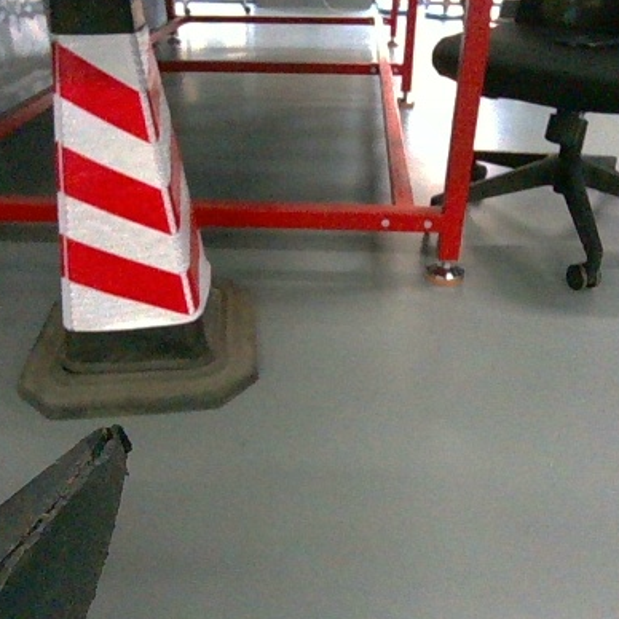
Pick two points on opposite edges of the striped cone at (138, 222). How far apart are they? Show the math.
Actual size ≈ 57.2 cm
Edges: (138, 2), (138, 410)
Size in the image = 410 - 2 = 408 px
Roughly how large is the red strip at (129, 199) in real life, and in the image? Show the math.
Actual size ≈ 15.2 cm
Edges: (62, 169), (167, 216)
Size in the image = √((167 - 62)² + (216 - 169)²) = 115 px
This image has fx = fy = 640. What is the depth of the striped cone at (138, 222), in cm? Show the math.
Depth = focal length × actual size / size in the image = 640 × 57.2 / 408 = 89.7 cm
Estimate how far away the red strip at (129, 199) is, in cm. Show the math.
Depth = focal length × actual size / size in the image = 640 × 15.2 / 115 = 84.6 cm
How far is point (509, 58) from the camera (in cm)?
115.4
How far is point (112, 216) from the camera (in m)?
0.904
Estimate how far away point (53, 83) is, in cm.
83.9
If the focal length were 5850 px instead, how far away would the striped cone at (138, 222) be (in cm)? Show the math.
Depth = focal length × actual size / size in the image = 5850 × 57.2 / 408 = 820.1 cm
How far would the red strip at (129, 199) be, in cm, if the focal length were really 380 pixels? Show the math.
Depth = focal length × actual size / size in the image = 380 × 15.2 / 115 = 50.2 cm
